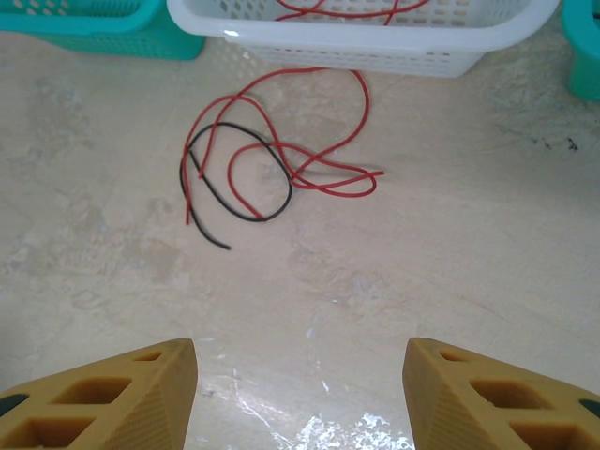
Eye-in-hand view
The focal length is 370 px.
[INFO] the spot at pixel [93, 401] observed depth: 0.074 m
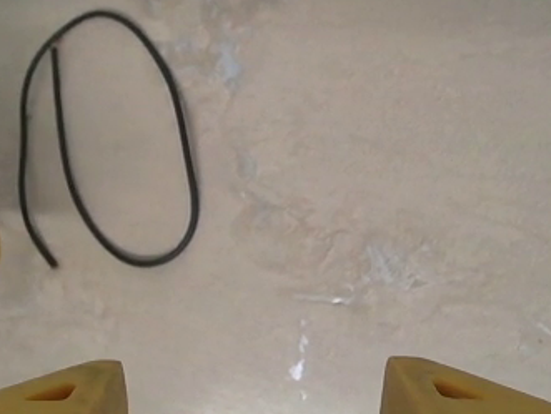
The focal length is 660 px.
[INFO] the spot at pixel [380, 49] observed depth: 0.256 m
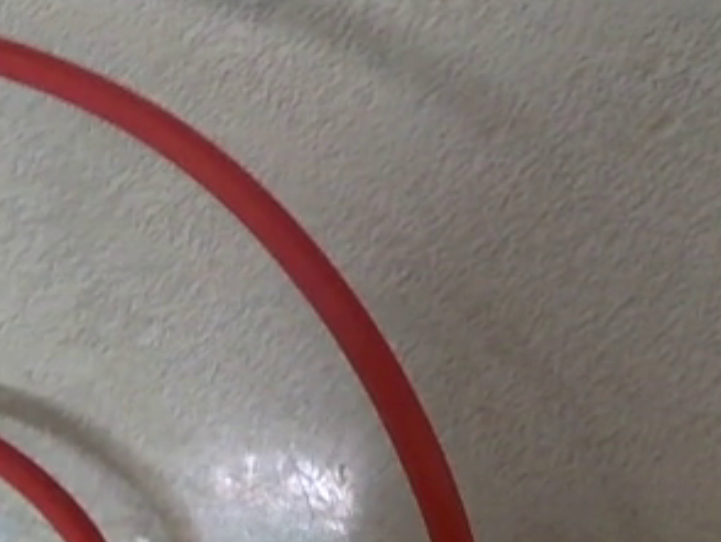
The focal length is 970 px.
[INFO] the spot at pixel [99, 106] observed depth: 0.096 m
